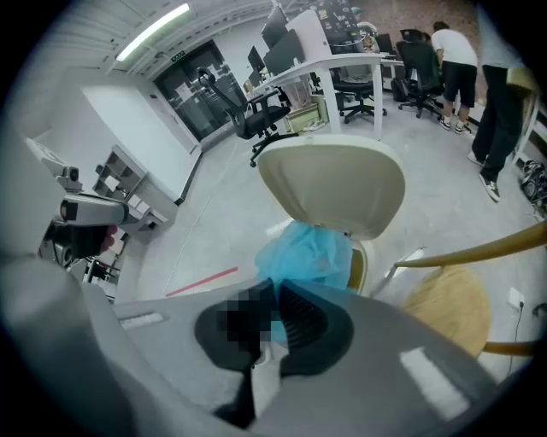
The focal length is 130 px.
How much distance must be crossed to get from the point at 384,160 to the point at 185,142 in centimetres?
381.6

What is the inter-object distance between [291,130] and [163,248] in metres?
2.354

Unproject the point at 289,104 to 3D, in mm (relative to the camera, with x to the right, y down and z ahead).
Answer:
(217, -1897, 1822)

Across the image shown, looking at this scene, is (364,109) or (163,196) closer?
(364,109)

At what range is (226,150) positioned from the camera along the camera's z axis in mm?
2366

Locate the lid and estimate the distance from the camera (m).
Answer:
(333, 183), 0.136 m

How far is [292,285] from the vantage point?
9.3 centimetres

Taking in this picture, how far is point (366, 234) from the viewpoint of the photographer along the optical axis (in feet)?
0.709

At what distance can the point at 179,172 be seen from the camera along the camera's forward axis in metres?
1.953

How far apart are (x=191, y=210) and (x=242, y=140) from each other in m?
1.727

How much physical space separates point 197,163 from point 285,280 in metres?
3.404

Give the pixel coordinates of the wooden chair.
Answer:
(449, 311)

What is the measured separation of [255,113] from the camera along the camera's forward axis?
1286mm

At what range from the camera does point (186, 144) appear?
8.409 feet

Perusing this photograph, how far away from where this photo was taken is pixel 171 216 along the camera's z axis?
1.554m

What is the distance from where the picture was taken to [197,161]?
2.704m

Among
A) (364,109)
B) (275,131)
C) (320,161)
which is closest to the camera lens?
(320,161)

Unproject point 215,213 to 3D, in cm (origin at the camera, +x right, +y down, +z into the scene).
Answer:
(-61.6, -0.6, 123.4)

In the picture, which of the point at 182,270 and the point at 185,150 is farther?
the point at 185,150

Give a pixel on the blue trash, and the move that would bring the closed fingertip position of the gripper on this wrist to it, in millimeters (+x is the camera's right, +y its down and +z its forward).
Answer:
[303, 257], offset (31, -15, 3)
